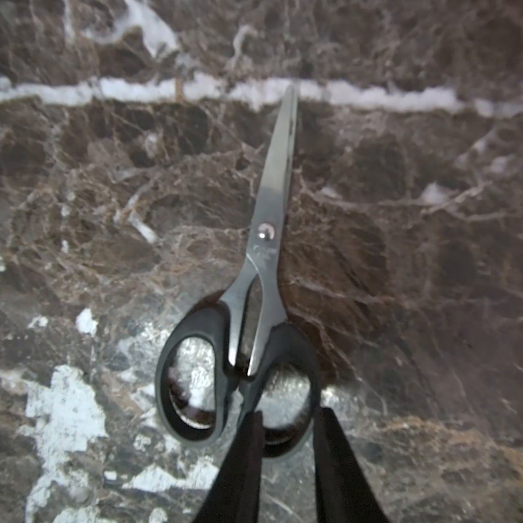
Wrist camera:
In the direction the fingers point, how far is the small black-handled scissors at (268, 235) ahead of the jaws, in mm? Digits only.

27

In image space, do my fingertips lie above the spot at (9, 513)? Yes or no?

yes

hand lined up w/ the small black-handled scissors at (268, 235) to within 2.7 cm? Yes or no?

no

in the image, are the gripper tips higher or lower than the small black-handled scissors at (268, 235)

lower

